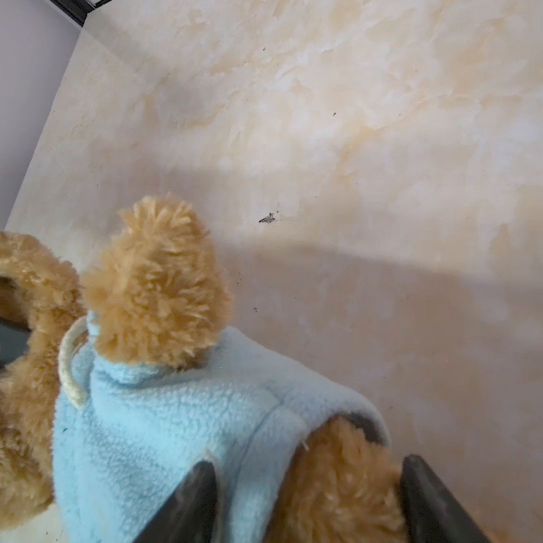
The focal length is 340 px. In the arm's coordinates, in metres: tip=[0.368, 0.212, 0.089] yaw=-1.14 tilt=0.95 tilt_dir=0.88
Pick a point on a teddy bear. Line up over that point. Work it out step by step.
Teddy bear: at (155, 290)
Going straight down, the gripper lands at: (302, 475)
Gap right in the picture ≈ -0.036 m
Gap up in the picture ≈ 0.049 m
Picture right, in the arm's axes = (cos(yaw), sin(yaw)) = (cos(-1.14), sin(-1.14)) = (0.418, -0.909)
Picture up, in the arm's axes = (-sin(yaw), cos(yaw)) = (0.909, 0.418)
Move = gap right * picture right + gap up * picture up = -0.036 * (0.418, -0.909) + 0.049 * (0.909, 0.418) = (0.029, 0.053) m
Goal = tip + move = (0.368, 0.212) + (0.029, 0.053) = (0.397, 0.265) m
Distance to move = sqrt(0.029^2 + 0.053^2) = 0.060 m
Lined up before the move (within 0.02 m)? 0.060 >= 0.02, so no
